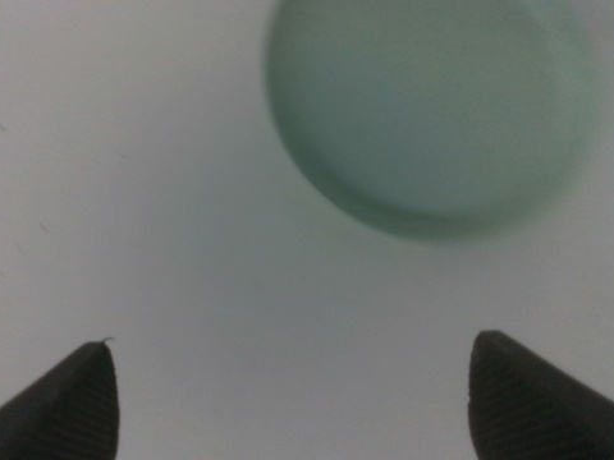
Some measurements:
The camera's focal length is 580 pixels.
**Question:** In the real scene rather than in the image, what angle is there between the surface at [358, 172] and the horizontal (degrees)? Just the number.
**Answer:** 1

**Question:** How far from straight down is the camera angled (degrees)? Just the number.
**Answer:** 11

